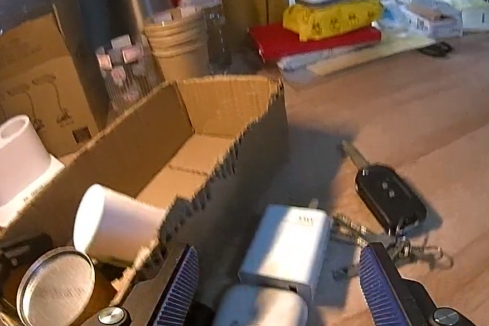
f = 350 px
Question: Which direction, left or right, would the white power bank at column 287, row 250 need to go to end up on the other side of the black car key at column 387, row 194 as seen by the camera?
Answer: right

Question: If the arm was aimed at the black car key at column 387, row 194 but stopped at the white power bank, on which side of its target did it miss, left or right?
Answer: left

Question: Which of the black car key at column 387, row 194 or the white power bank has the larger y coordinate if y increases downward in the image?
Answer: the white power bank

Question: If a printed copy of the photo were rotated by 180 degrees twice, where would the cardboard box at column 39, row 71 be, right or left?
Answer: left

